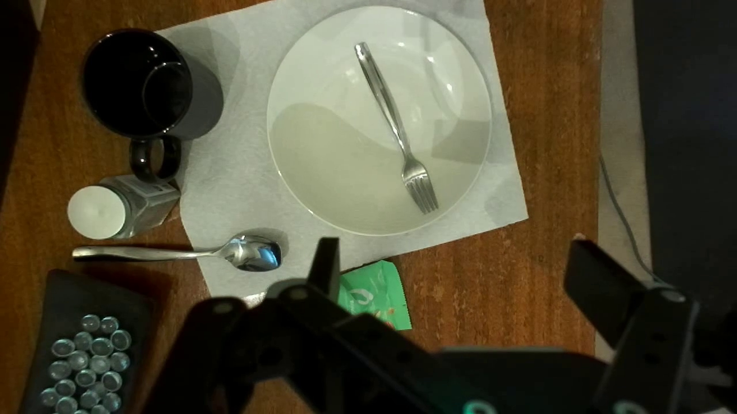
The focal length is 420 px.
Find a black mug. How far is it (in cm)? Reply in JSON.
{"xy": [152, 91], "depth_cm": 40.6}
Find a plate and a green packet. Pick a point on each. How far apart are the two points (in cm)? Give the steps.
Plate: at (336, 154), depth ≈ 43.2 cm
Green packet: at (372, 292), depth ≈ 43.9 cm
Gap across the image ≈ 14.7 cm
Depth gap = 43.9 - 43.2 = 0.7 cm
Total distance = √(gap across the image² + depth gap²) = √(14.7² + 0.7²) = 14.7 cm
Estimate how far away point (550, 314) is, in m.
0.48
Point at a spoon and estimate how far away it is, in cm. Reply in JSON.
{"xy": [251, 252], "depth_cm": 41.9}
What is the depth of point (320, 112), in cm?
42.4
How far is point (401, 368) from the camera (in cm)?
8.1
